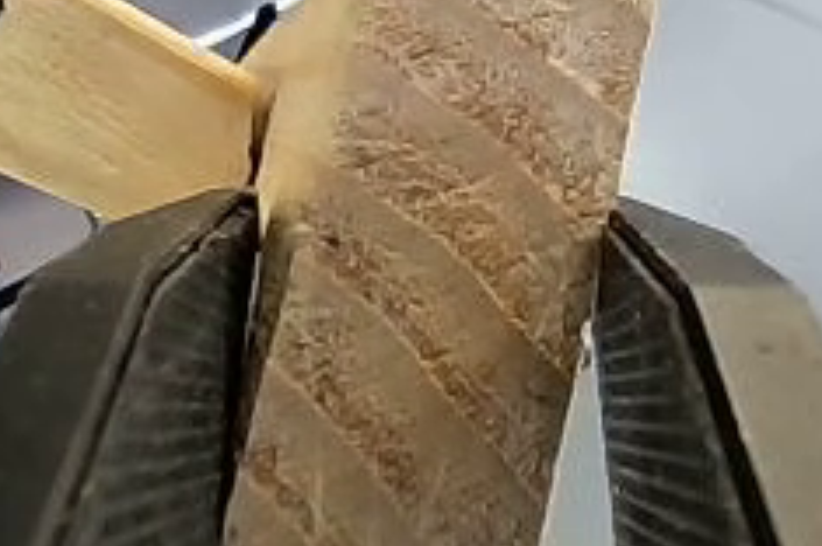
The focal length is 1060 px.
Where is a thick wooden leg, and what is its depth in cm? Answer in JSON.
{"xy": [456, 71], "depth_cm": 10.0}
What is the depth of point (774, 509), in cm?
6.1
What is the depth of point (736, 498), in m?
0.063
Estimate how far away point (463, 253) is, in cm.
9.6
